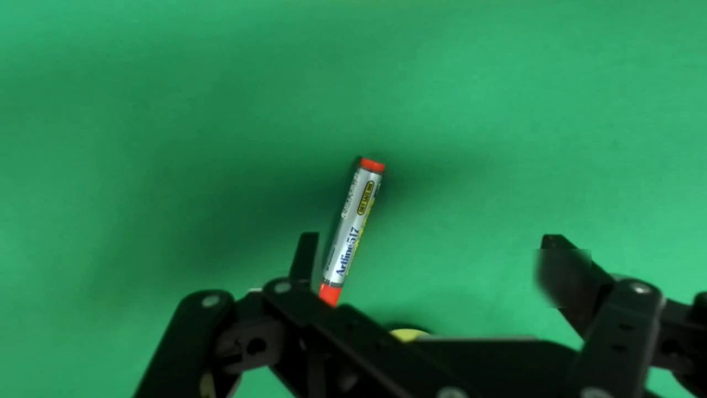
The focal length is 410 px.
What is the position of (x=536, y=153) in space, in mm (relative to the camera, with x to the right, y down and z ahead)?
(126, -33, 283)

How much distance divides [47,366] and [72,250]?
99mm

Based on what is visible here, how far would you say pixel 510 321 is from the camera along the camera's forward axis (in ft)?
0.998

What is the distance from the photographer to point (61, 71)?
0.277 m

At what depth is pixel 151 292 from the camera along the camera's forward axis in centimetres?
30.4

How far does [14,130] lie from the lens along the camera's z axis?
0.285m

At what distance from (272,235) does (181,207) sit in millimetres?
68

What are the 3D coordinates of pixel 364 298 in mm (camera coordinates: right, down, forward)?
(7, 73, 302)

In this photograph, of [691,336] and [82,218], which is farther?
[82,218]

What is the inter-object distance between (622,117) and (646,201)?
63 mm

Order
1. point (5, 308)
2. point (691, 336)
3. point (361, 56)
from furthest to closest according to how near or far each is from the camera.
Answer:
point (5, 308), point (361, 56), point (691, 336)

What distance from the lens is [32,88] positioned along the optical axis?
27.9 cm

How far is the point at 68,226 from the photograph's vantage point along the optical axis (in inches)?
11.63

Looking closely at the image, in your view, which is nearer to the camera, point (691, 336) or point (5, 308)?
point (691, 336)

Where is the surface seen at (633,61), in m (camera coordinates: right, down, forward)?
(0.186, -0.094, 0.271)

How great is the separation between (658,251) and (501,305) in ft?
0.387

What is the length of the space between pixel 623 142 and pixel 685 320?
0.209 meters

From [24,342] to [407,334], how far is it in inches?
11.57

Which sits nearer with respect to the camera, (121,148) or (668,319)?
(668,319)

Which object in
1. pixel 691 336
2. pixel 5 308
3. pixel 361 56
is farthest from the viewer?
pixel 5 308

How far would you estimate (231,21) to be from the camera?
0.883ft

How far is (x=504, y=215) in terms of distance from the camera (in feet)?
0.952

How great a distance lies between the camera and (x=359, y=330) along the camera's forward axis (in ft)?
0.295
